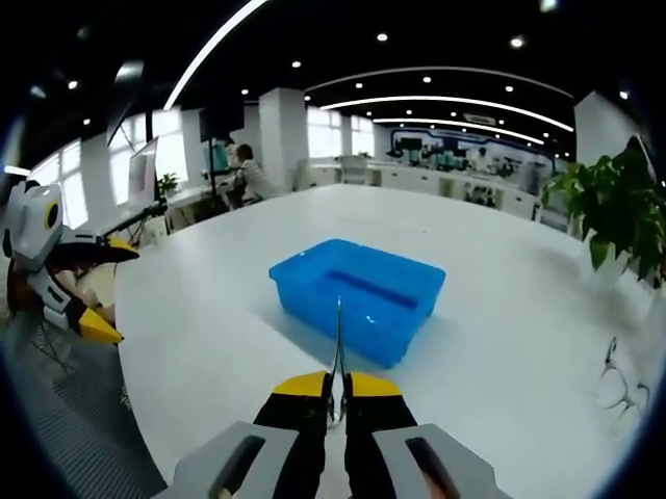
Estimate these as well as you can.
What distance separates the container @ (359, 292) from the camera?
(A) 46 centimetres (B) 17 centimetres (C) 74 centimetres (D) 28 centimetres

D

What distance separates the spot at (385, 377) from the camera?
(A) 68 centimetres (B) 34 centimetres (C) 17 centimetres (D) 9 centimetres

C

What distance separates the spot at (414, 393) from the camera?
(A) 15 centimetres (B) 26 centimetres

A

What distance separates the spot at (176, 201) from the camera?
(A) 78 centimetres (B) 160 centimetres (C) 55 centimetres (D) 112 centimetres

B

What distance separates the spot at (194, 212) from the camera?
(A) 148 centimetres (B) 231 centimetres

B

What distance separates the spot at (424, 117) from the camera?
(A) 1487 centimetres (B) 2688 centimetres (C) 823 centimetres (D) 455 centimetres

D

